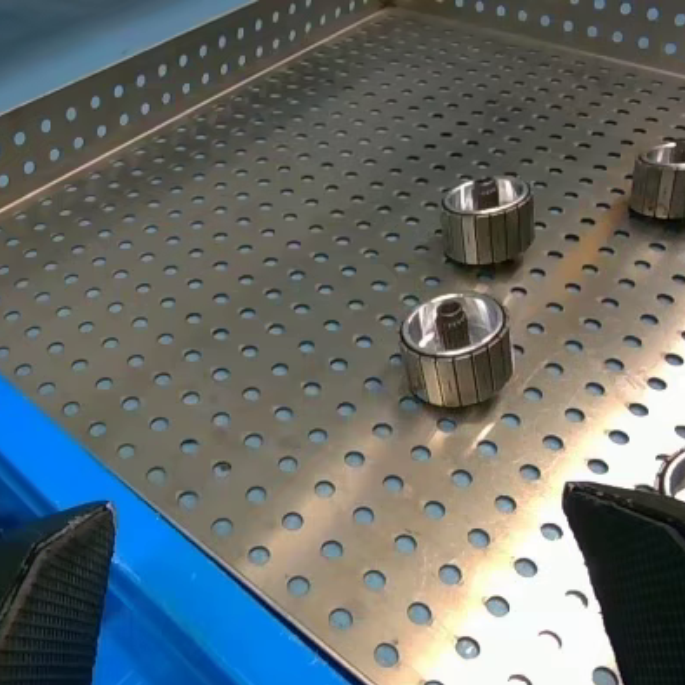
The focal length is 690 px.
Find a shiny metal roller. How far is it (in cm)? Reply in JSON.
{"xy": [456, 343], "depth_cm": 23.4}
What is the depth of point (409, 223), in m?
0.32
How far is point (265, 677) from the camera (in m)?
0.11
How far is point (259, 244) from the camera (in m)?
0.32
